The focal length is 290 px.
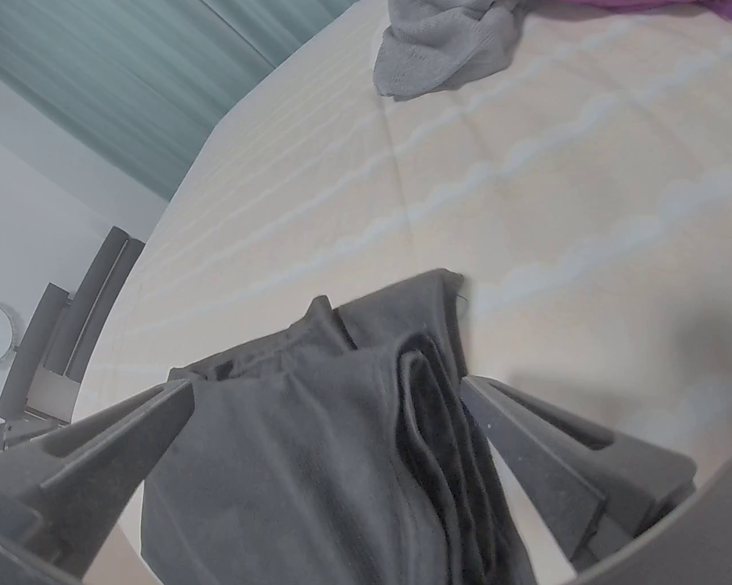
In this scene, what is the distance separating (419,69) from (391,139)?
77 millimetres

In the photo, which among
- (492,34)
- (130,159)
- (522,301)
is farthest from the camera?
(130,159)

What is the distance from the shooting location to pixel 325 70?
19.35 inches

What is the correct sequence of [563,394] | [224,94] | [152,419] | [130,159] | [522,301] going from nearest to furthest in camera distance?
[152,419], [563,394], [522,301], [224,94], [130,159]

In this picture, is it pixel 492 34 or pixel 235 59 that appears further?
pixel 235 59

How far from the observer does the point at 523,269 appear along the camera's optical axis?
13.9 centimetres

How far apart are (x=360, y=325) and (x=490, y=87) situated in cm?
21.1

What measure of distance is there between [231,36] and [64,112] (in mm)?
1613

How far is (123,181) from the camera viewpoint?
5.900 feet

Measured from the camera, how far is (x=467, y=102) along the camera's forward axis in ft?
0.675

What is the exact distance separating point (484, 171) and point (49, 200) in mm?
2745

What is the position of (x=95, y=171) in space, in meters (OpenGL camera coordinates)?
(-2.128, 0.881, -1.599)

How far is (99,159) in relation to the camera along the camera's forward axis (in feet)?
5.304

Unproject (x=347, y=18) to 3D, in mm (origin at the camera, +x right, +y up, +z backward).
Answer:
(-27, 836, -670)

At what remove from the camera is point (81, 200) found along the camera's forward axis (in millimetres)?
1517

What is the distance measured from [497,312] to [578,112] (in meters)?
0.136

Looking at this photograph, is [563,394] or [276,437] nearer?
[563,394]

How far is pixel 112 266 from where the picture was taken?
5.682 feet

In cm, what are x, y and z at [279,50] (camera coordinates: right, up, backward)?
(-41.2, 122.5, -114.0)

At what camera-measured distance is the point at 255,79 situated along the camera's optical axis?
128.4cm

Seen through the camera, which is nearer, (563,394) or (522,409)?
(522,409)

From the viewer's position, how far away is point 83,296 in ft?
4.997

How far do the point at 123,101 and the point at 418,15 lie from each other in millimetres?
2210
